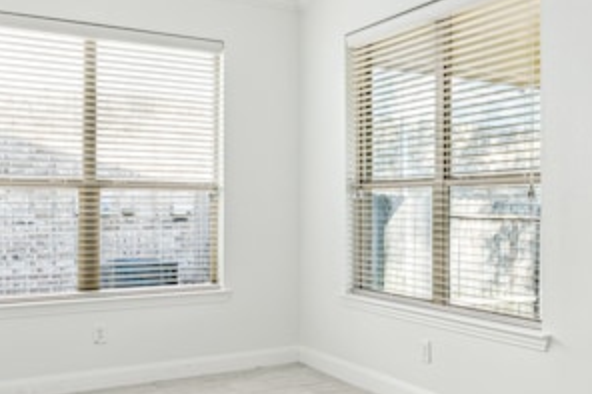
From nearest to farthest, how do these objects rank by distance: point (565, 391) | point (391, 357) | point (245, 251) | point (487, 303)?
point (565, 391) → point (487, 303) → point (391, 357) → point (245, 251)

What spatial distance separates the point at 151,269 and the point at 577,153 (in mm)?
3081

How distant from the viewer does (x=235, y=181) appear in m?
5.47

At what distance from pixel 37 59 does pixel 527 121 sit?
307 cm

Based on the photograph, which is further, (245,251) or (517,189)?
(245,251)

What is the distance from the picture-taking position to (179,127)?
535cm

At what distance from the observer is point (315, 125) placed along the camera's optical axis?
549 cm

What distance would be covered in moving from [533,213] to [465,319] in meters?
0.73

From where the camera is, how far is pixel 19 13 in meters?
4.79

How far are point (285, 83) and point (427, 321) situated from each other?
2.24 m

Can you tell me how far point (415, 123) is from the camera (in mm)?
4507

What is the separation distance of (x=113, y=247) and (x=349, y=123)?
1784 mm

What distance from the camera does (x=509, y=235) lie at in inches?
149

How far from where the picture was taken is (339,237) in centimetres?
519

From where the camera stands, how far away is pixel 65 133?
16.4ft

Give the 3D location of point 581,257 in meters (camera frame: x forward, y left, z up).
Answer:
(3.25, -1.27, -0.27)

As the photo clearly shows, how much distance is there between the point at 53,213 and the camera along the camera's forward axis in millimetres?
4963

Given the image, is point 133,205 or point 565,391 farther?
point 133,205

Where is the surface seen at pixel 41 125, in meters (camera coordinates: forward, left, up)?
(4.92, 1.59, 0.45)

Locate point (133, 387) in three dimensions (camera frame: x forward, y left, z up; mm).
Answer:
(5044, 1054, -1244)

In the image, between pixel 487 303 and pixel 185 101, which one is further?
pixel 185 101

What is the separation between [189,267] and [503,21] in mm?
2796

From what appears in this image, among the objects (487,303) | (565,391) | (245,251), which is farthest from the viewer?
(245,251)
